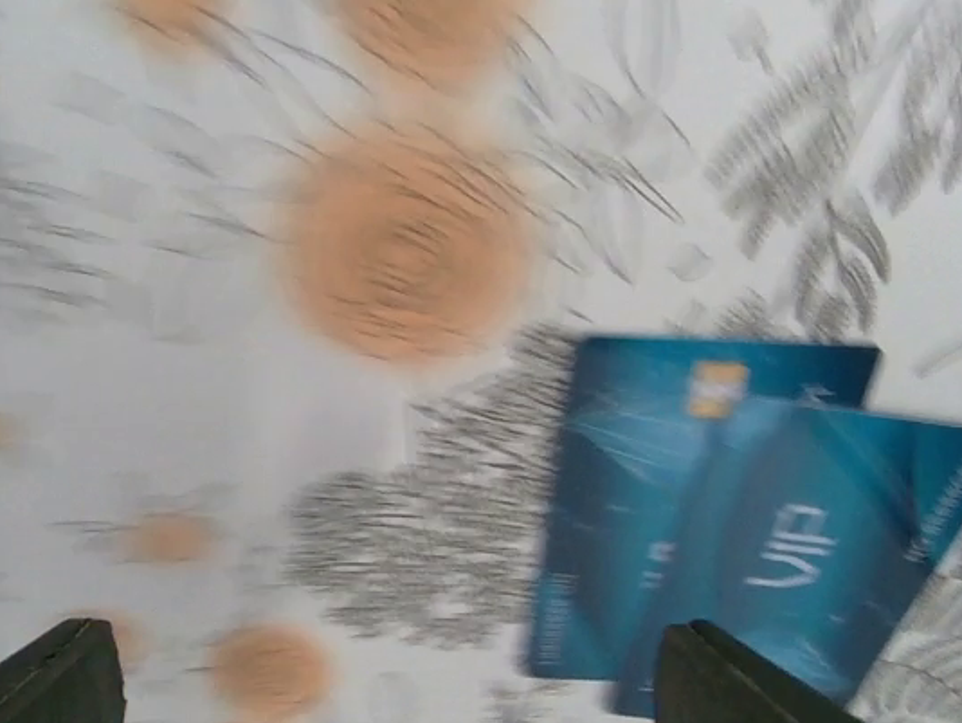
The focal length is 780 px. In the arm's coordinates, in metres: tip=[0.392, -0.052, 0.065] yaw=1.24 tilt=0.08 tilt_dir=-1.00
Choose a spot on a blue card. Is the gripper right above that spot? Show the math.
Blue card: at (836, 500)
Where the gripper would land: (405, 418)
Error right in the picture ≈ 0.082 m
Error up in the picture ≈ -0.018 m
Picture right, in the arm's axes = (cos(yaw), sin(yaw)) = (cos(1.24), sin(1.24)) = (0.325, 0.946)
Picture up, in the arm's axes = (-sin(yaw), cos(yaw)) = (-0.946, 0.325)
Move = error right × picture right + error up × picture up = 0.082 × (0.325, 0.946) + (-0.018) × (-0.946, 0.325) = (0.044, 0.072) m
New position = tip + move = (0.392, -0.052) + (0.044, 0.072) = (0.436, 0.020) m
Distance to move = √(0.044² + 0.072²) = 0.084 m
Lined up (within 0.02 m)? 0.084 ≥ 0.02, so no
